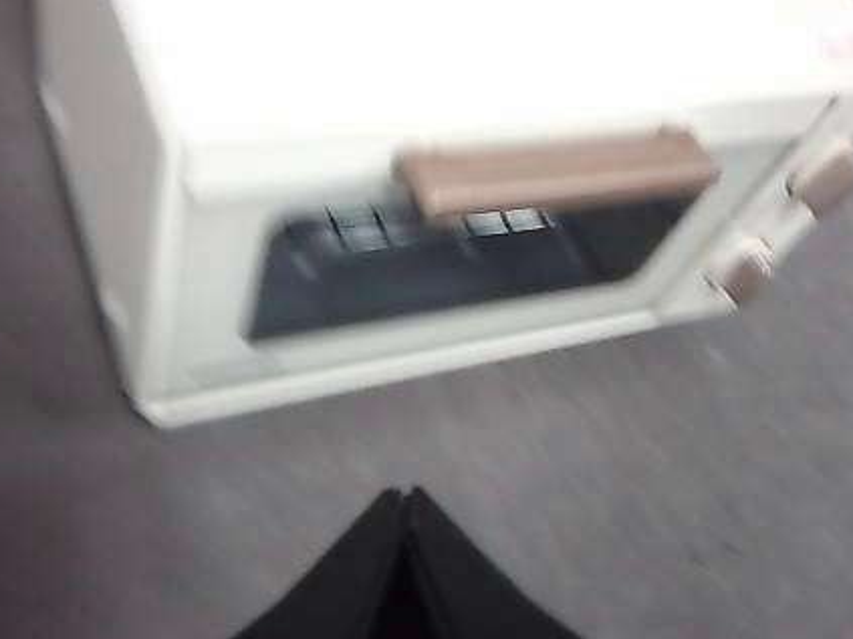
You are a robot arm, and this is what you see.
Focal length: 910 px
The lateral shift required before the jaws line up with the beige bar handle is 55 millimeters to the right.
